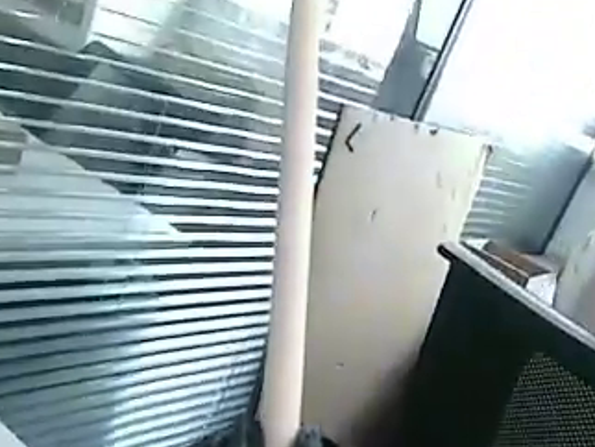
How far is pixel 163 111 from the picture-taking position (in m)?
0.909

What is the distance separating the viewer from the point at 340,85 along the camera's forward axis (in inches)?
42.23

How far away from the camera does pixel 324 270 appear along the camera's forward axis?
42.30 inches

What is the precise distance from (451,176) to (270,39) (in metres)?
0.364

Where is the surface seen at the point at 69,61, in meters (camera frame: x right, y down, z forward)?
(-0.216, -0.152, 0.815)

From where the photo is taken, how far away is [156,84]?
35.16 inches

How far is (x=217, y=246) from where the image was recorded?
1.028m

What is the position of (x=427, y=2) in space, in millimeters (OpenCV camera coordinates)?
(171, -287, 1124)

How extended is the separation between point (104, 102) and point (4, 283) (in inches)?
8.16

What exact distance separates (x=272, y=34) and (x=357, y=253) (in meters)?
0.306

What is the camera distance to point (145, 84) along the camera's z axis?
0.882 meters

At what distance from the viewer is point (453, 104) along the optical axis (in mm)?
1227

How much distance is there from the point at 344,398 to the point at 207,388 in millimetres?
219

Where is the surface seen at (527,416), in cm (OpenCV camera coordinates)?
(18.2, 15.2, 64.4)

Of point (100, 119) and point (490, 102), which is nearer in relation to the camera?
point (100, 119)

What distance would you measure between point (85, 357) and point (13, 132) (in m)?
0.275

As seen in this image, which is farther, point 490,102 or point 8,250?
point 490,102

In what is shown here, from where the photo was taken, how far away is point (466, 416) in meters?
0.691

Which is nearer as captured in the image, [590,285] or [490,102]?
[590,285]

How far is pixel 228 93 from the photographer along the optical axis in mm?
966

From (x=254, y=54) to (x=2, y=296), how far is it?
15.15 inches
